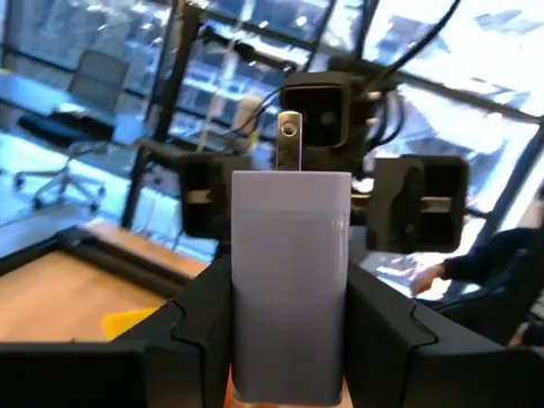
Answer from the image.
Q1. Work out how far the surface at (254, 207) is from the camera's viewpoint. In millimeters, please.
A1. I'd estimate 84 millimeters.

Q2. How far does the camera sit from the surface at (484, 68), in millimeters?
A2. Depth: 3072 millimeters.

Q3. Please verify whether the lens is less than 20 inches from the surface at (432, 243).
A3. yes

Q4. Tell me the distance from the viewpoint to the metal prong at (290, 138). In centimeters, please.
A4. 11.2 centimeters or so.

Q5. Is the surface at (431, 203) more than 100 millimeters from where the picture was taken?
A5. yes

